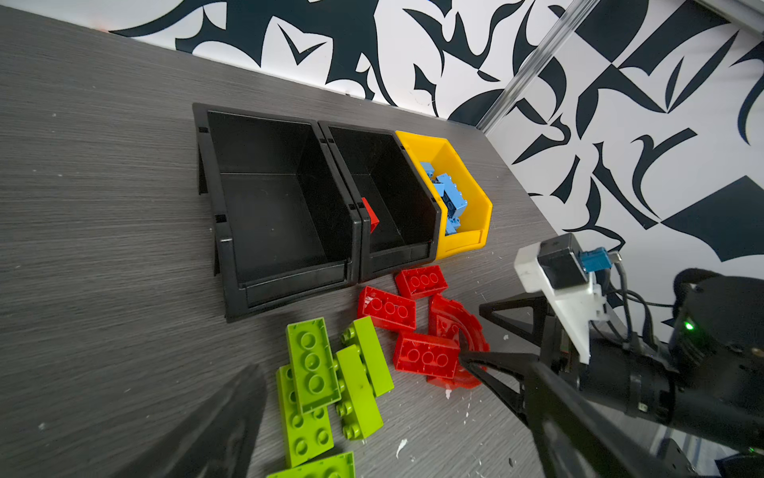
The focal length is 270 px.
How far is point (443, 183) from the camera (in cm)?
42.0
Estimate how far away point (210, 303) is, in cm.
24.0
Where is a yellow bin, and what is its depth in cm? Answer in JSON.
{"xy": [431, 150], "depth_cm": 46.4}
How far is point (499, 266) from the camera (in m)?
0.481
